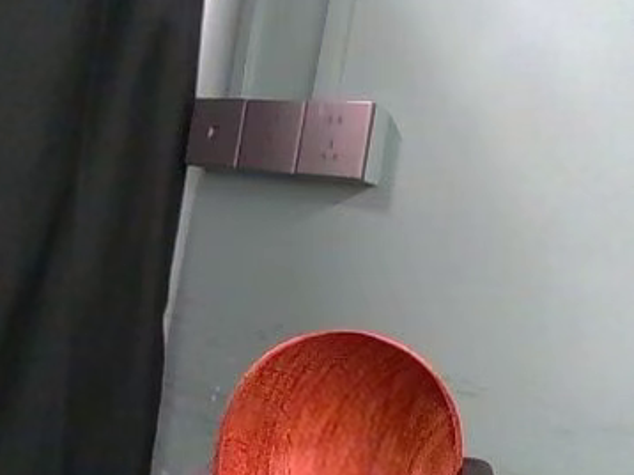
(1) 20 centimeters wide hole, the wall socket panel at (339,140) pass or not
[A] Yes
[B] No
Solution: A
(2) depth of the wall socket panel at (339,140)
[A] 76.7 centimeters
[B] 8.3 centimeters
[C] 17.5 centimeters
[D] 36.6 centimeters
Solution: A
